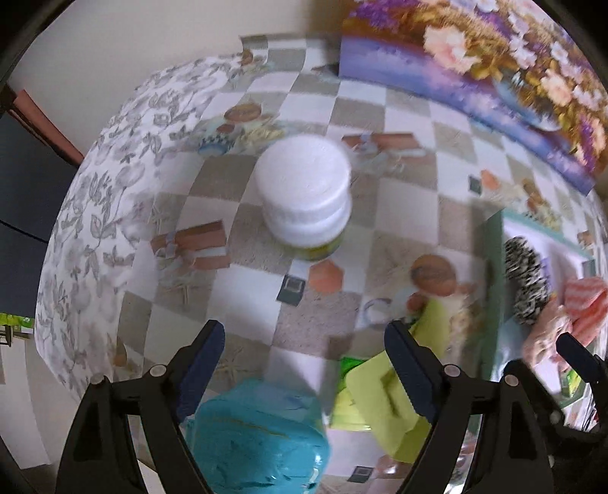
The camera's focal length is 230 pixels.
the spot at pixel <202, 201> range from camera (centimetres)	22.9
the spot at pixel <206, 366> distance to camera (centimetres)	8.7
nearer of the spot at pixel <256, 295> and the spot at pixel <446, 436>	spot at pixel <446, 436>
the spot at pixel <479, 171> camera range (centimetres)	21.6
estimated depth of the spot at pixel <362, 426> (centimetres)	14.8
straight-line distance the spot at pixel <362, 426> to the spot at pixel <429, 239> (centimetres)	17.9
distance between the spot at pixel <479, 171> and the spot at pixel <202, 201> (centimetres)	33.5
